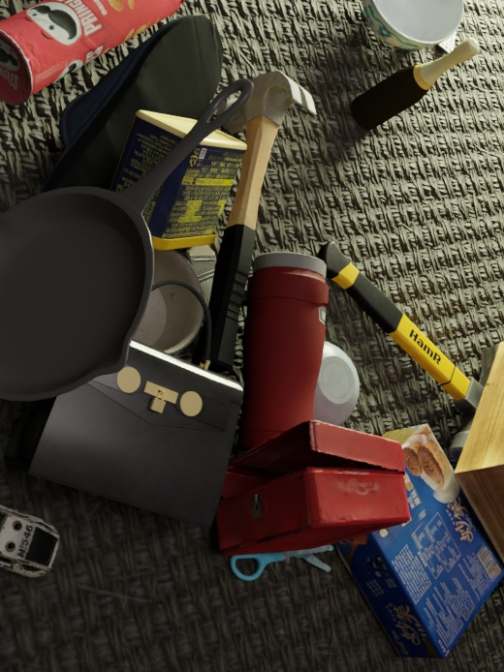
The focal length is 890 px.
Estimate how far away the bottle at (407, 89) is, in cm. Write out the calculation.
Edge pixels: (354, 120), (476, 41)
Physical size across the line of sight: about 17.6 cm
Apparent size = sqrt((476 - 354)^2 + (120 - 41)^2) = 145 px
Distance = focal length * physical size / apparent size = 890 * 17.6 / 145 = 108.0 cm
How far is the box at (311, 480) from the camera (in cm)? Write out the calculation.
Edge pixels: (216, 509), (406, 488)
Physical size across the line of sight: about 18.1 cm
Apparent size = sqrt((406 - 216)^2 + (509 - 488)^2) = 191 px
Distance = focal length * physical size / apparent size = 890 * 18.1 / 191 = 84.3 cm
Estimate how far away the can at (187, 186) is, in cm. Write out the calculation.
Edge pixels: (195, 121), (153, 247)
Physical size across the line of sight: about 12.4 cm
Apparent size = sqrt((195 - 153)^2 + (247 - 121)^2) = 133 px
Distance = focal length * physical size / apparent size = 890 * 12.4 / 133 = 83.0 cm
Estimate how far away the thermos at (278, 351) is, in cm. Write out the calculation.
Edge pixels: (284, 252), (273, 438)
Physical size across the line of sight: about 19.0 cm
Apparent size = sqrt((284 - 273)^2 + (438 - 252)^2) = 186 px
Distance = focal length * physical size / apparent size = 890 * 19.0 / 186 = 90.9 cm
